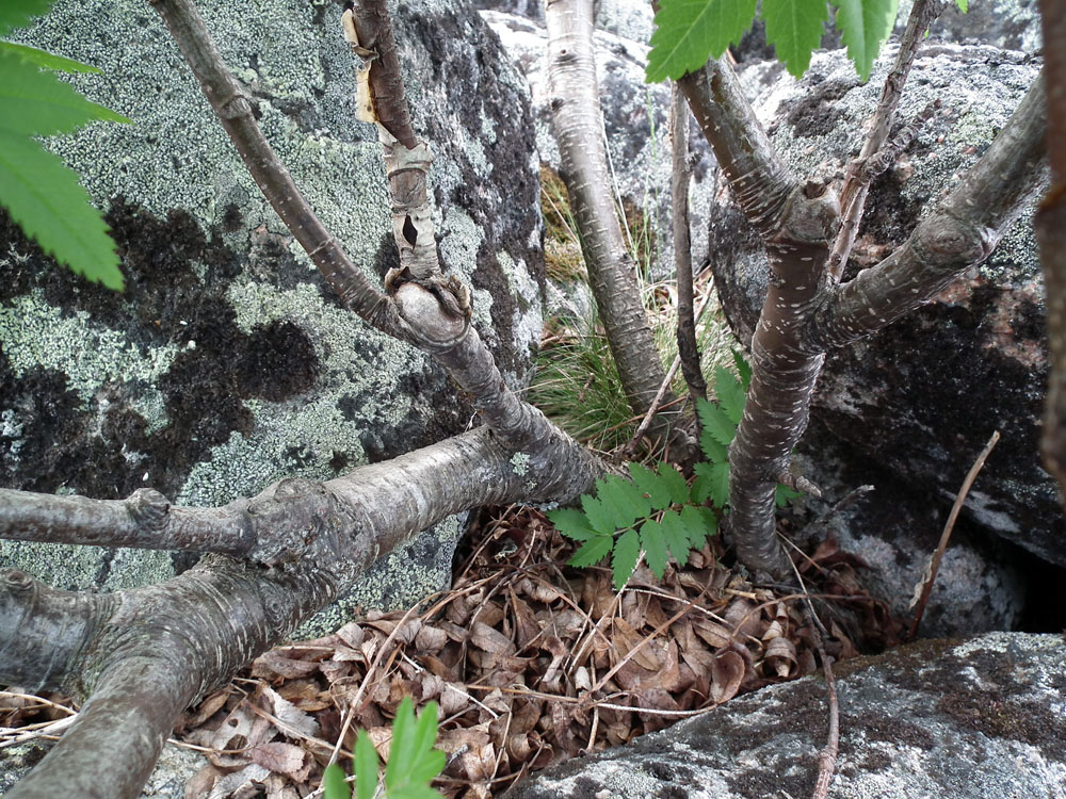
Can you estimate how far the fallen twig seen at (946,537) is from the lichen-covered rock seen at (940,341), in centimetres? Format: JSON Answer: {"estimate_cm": 15.9}
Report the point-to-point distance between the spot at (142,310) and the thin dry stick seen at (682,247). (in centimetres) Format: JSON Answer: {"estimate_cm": 48.9}
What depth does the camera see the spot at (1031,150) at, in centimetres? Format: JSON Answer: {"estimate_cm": 44.3}
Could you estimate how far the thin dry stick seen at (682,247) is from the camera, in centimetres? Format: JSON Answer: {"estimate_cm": 82.3}
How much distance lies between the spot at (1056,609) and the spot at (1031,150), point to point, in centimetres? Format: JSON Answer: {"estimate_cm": 56.0}
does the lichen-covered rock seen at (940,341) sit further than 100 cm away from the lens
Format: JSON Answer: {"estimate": false}
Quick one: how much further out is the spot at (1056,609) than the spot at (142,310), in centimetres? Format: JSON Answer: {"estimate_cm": 14.2}
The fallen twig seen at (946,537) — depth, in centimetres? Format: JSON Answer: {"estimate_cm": 68.2}
